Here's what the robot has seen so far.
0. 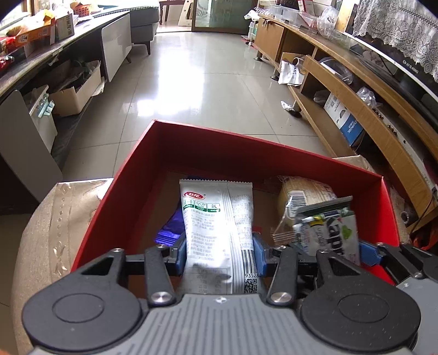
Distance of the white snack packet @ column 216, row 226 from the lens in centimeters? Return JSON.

{"estimate_cm": 14.7}

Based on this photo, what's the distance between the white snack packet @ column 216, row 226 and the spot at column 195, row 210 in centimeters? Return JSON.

{"estimate_cm": 2.1}

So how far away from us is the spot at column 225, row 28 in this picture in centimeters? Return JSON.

{"estimate_cm": 187.7}

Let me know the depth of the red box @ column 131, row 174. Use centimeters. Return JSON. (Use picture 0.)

{"estimate_cm": 17.2}

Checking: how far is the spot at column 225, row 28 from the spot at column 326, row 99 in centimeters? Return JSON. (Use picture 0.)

{"estimate_cm": 199.4}

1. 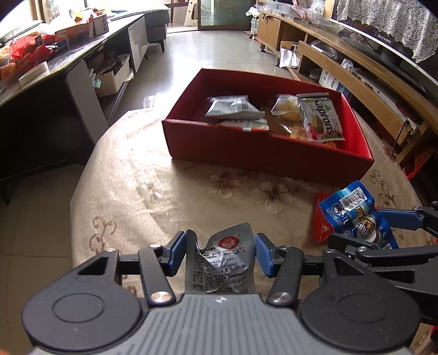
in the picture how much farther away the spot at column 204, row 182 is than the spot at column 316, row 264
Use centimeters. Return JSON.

{"estimate_cm": 18.0}

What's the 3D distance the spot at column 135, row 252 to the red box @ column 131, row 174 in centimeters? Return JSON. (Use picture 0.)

{"estimate_cm": 7.6}

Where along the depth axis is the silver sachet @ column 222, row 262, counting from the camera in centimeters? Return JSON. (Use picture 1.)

{"estimate_cm": 13.2}

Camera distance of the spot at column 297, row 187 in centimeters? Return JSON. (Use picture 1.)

{"estimate_cm": 27.0}

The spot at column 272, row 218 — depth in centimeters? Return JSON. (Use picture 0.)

{"estimate_cm": 22.4}

